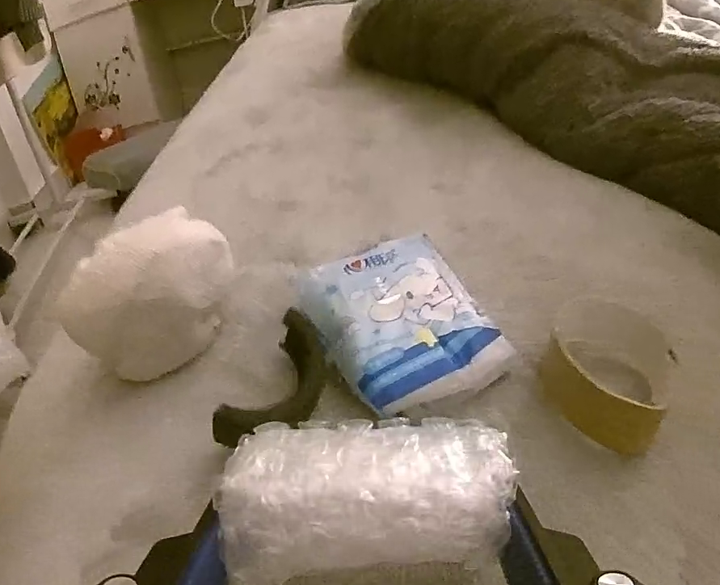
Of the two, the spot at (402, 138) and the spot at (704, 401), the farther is the spot at (402, 138).
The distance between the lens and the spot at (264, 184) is 29.9 centimetres.
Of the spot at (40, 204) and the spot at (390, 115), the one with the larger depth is the spot at (40, 204).
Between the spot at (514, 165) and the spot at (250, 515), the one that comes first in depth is the spot at (250, 515).
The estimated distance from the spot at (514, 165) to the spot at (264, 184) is 15.2 centimetres.
